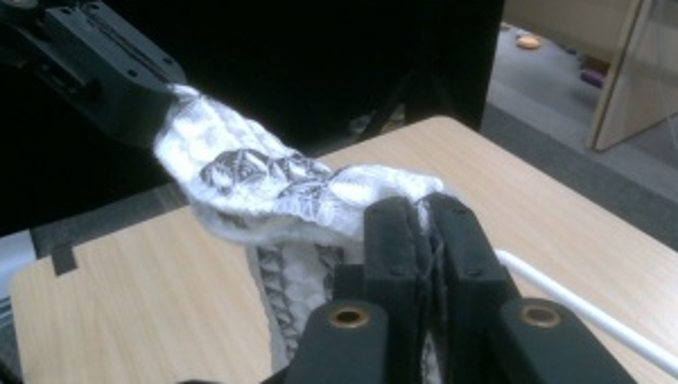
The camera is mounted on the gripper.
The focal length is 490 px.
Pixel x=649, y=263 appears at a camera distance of 49.0cm.
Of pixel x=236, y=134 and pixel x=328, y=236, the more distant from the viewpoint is pixel x=236, y=134.
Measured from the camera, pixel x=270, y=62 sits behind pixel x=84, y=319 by 85.6cm.
